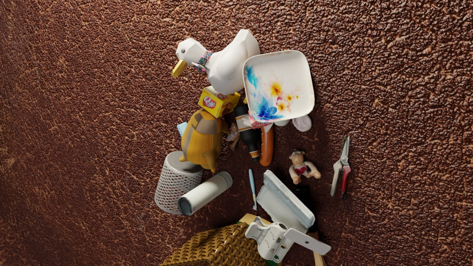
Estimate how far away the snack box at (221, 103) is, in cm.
107.2
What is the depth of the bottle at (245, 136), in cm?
106.1
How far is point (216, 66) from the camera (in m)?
0.918
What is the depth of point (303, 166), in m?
0.972
